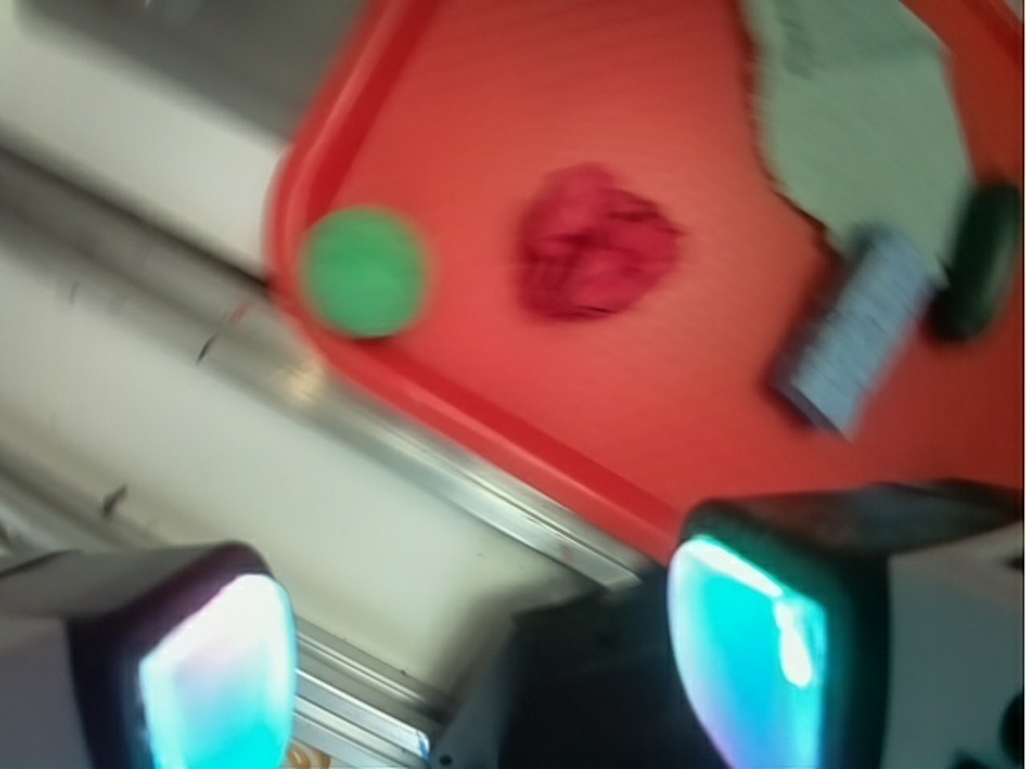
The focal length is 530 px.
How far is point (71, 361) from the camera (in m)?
0.22
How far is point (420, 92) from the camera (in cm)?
21.0
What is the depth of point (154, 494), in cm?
22.5
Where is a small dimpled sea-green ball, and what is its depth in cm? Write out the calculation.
Location: (369, 271)
Endpoints: (363, 210), (363, 337)
Size in pixels = 337 - 210 = 127 px
Actual size ≈ 4.7 cm
Distance from the camera = focal length * actual size / size in pixels = 530 * 4.7 / 127 = 19.6 cm
